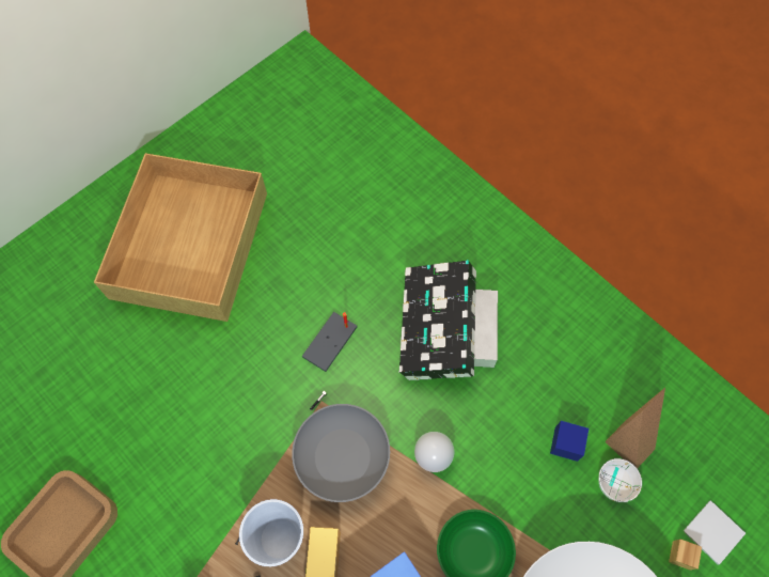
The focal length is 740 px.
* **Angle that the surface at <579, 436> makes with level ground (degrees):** 0
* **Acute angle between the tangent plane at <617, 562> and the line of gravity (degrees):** 34
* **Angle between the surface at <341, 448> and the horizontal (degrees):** 0
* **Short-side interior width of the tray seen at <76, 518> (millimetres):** 88
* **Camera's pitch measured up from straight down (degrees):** 24
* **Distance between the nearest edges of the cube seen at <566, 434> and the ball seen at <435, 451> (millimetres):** 142
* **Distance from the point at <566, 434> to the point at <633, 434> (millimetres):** 97
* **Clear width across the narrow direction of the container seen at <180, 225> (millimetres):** 194
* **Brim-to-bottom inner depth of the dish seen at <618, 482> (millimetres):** 21
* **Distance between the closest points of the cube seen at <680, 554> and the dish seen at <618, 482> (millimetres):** 75
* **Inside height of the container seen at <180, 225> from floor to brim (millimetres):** 62
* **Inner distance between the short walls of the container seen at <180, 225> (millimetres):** 235
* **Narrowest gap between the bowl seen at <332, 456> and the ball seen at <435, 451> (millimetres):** 36
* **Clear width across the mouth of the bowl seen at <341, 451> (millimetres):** 134
